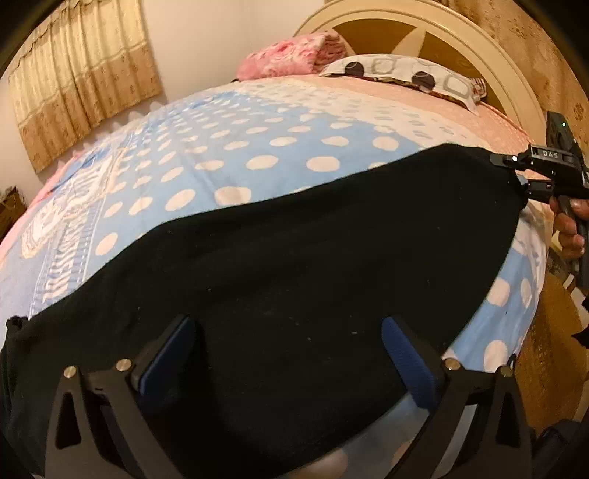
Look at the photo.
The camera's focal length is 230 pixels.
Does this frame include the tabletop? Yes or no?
No
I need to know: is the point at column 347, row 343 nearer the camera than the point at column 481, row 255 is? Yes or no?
Yes
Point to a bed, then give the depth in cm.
column 257, row 147, 23.6 cm
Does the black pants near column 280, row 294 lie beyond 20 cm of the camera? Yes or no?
No
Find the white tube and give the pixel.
I don't see any white tube in this image.
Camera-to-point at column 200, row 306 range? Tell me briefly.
About 10.3 cm.
